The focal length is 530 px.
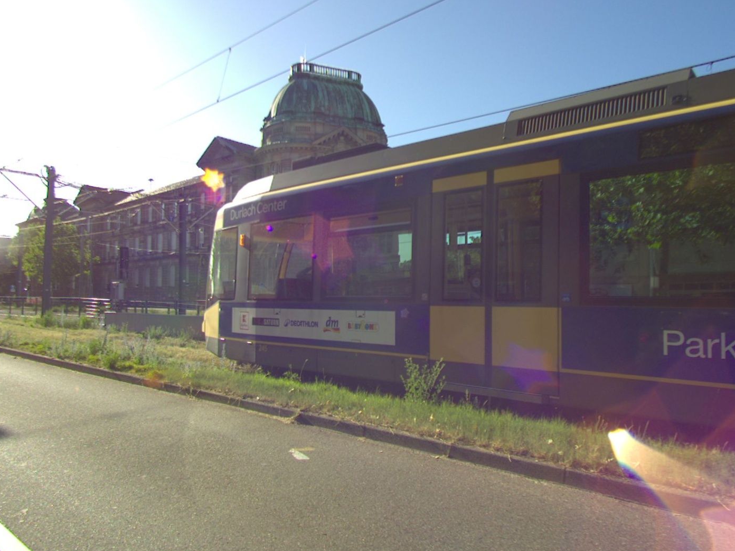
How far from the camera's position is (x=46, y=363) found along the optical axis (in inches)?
419

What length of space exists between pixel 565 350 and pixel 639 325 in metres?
0.71

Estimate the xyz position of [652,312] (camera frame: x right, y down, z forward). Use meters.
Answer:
(2.53, 0.32, 4.72)

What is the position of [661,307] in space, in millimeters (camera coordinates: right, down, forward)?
(2581, 272, 4669)

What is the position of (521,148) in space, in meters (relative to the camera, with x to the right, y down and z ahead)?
(1.63, -1.31, 5.63)

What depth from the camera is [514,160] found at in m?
5.67

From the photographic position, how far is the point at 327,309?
7.35 m

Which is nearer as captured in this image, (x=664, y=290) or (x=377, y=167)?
(x=664, y=290)

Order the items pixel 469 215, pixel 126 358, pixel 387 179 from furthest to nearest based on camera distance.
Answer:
pixel 126 358 > pixel 469 215 > pixel 387 179

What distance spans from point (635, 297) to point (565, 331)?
0.71 metres

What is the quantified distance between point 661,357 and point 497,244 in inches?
74.4

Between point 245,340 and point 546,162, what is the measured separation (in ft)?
17.6

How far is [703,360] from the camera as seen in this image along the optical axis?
14.6 feet

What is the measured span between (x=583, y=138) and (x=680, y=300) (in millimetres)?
1739

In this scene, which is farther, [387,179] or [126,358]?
[126,358]

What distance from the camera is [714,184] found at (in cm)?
635

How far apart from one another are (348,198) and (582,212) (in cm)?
318

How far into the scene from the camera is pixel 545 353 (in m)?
5.31

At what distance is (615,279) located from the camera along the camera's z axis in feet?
16.2

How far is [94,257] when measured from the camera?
3045 inches

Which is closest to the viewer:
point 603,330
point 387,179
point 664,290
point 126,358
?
point 664,290

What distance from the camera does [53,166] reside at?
86.9 feet
